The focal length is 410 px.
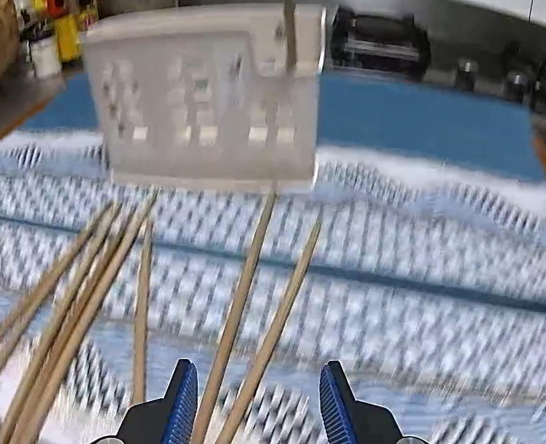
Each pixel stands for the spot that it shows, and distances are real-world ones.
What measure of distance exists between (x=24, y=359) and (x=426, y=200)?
33.7 cm

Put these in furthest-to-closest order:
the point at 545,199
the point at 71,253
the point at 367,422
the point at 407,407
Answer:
the point at 545,199
the point at 71,253
the point at 407,407
the point at 367,422

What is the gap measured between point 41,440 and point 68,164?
0.299 metres

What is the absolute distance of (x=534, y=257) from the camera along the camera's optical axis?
0.285m

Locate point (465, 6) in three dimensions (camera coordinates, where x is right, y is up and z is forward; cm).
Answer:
(51.3, 58.9, 89.8)

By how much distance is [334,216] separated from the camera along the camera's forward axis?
1.045ft

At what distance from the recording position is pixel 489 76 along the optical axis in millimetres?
742

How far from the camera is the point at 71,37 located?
0.743 metres

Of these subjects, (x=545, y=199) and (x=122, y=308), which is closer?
(x=122, y=308)

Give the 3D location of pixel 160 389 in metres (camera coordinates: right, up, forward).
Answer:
(-0.063, -0.093, 0.210)

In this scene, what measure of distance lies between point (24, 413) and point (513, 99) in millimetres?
839

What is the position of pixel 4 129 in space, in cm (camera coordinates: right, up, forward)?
(-42.9, 16.3, 54.7)

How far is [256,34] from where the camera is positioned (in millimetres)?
265

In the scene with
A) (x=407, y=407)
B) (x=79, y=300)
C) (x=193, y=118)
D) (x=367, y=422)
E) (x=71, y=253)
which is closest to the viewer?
(x=367, y=422)

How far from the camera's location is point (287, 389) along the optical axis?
21.0 centimetres

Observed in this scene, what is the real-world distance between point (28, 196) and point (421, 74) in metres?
0.703

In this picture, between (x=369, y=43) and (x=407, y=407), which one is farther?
(x=369, y=43)

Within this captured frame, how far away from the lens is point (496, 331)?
23.7 cm

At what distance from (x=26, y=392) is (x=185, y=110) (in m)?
0.234

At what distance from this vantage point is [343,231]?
0.304m

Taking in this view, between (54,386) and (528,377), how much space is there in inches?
11.56

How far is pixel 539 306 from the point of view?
0.821ft
